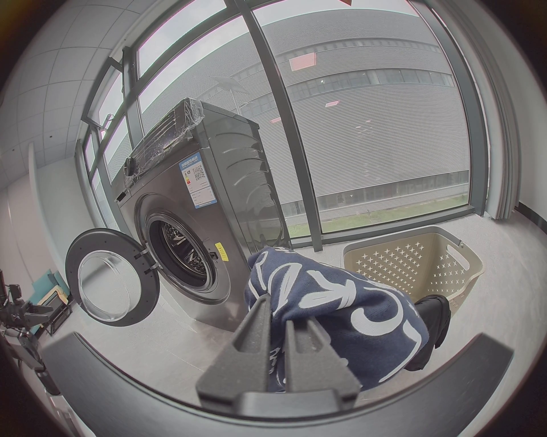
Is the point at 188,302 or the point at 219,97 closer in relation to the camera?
the point at 188,302

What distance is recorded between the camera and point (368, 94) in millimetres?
647

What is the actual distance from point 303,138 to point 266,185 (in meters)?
0.56

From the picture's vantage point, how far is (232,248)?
336 millimetres

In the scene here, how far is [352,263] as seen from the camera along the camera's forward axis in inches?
17.45

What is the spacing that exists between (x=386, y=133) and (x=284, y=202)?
851 millimetres

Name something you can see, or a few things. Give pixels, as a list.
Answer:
- garment [336,308]

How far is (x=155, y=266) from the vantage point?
0.52 meters

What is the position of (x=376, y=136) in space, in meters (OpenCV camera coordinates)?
(0.646, -0.520, 0.751)

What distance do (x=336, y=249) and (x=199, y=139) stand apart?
1.01m

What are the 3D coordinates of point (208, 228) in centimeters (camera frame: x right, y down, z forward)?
(-15.6, 2.4, 33.2)

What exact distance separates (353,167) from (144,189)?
3.576 feet

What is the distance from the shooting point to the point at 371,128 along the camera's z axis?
737 millimetres

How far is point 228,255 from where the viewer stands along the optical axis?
1.144 ft

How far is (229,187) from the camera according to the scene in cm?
32.8

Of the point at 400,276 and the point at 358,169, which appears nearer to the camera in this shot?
the point at 400,276

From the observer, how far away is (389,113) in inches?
25.90

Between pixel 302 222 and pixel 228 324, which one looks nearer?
pixel 228 324
